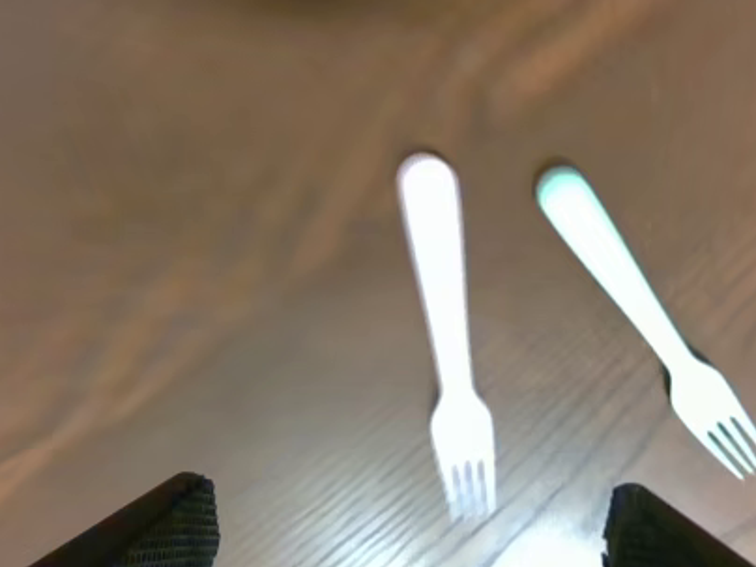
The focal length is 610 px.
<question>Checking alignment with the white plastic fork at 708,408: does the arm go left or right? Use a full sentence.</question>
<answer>To line up with the white plastic fork at 708,408, the gripper must shift right.</answer>
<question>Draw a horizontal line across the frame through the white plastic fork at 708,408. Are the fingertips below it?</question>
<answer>Yes.</answer>
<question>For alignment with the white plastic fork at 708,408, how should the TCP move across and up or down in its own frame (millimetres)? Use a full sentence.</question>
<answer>To line the gripper up with the white plastic fork at 708,408 in its own frame, it should move 138 millimetres to the right and 88 millimetres down.</answer>
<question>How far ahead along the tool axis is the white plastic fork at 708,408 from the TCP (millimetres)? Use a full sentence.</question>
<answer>The remaining forward travel before the fingers are even with the white plastic fork at 708,408 is 162 millimetres.</answer>
